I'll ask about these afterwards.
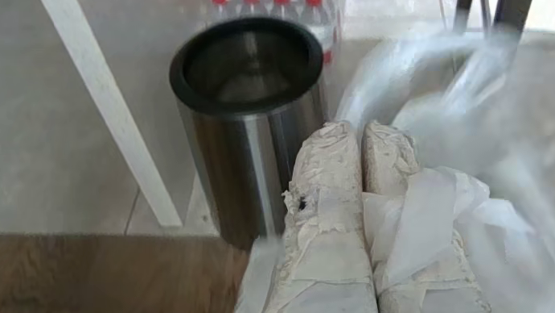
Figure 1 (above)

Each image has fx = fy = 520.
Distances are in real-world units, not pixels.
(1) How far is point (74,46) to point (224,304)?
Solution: 43.5cm
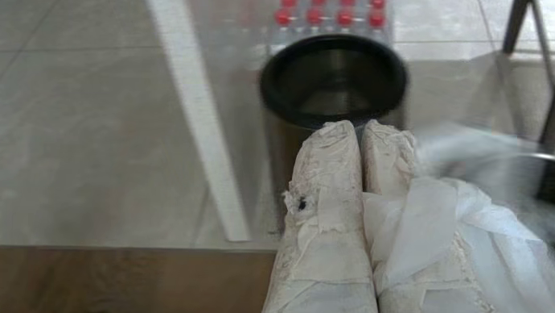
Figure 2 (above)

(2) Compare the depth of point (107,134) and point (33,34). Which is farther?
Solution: point (33,34)
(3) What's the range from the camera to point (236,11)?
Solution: 83.0cm
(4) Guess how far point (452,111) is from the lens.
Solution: 109.5cm
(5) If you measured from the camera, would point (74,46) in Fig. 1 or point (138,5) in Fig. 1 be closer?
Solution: point (74,46) in Fig. 1
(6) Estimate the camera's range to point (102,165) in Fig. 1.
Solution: 103.9cm
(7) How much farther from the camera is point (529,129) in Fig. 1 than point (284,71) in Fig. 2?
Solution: 21.3cm
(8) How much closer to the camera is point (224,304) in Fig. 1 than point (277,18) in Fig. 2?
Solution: 22.2cm
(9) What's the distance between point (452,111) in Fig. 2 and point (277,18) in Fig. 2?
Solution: 41.9cm
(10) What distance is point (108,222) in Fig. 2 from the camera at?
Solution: 98.6cm
